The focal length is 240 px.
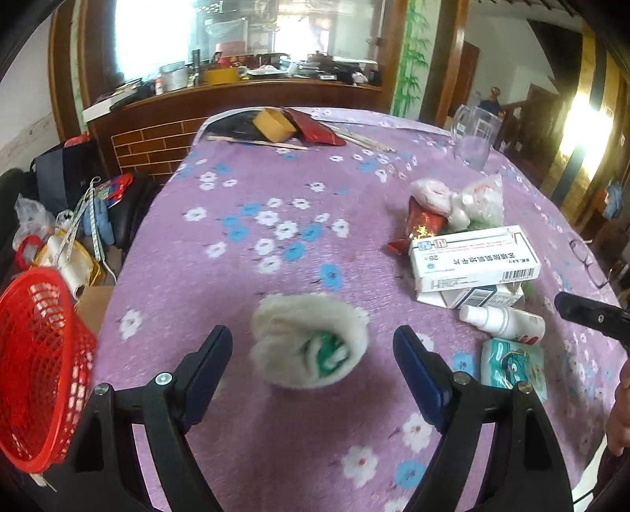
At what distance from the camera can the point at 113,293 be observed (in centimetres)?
16.6

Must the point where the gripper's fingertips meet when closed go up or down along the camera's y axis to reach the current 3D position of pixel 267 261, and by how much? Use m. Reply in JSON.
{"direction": "up", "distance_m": 0.036}

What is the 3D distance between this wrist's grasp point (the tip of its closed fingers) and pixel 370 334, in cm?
5.9

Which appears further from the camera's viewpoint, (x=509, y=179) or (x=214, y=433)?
(x=509, y=179)

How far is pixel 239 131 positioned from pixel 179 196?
18.6 centimetres

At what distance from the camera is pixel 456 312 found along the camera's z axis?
185 millimetres

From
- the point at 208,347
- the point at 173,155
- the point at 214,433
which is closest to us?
the point at 208,347

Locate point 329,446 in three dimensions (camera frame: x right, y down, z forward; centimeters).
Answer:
(1.0, 10.9, 11.4)

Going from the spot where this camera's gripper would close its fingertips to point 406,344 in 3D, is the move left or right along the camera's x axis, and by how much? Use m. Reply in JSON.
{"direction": "right", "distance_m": 0.040}

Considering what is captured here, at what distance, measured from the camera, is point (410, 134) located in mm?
538

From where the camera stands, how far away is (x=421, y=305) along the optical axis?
188 millimetres

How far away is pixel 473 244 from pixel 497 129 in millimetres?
473

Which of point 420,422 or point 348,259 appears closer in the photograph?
point 420,422

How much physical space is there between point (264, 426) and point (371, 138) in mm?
529

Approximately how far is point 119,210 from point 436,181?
886 millimetres

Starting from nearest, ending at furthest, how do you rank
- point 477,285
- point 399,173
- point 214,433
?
point 214,433 < point 477,285 < point 399,173

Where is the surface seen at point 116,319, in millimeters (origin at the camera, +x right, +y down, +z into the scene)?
(-162, 46, 146)

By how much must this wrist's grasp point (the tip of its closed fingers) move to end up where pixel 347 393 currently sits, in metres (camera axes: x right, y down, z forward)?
(0.022, 0.048, 0.007)

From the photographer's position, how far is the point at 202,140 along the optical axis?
0.387m

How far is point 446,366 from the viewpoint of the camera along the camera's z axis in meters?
0.076

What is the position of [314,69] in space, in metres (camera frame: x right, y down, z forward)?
(0.002, -0.655, 0.622)

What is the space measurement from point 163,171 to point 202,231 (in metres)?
0.816

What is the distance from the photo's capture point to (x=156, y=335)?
0.480 ft

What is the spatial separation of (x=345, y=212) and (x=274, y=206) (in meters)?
0.079

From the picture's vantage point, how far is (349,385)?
0.464ft

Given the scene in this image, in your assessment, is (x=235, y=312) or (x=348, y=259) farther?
(x=348, y=259)

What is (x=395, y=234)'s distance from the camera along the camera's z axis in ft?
0.803
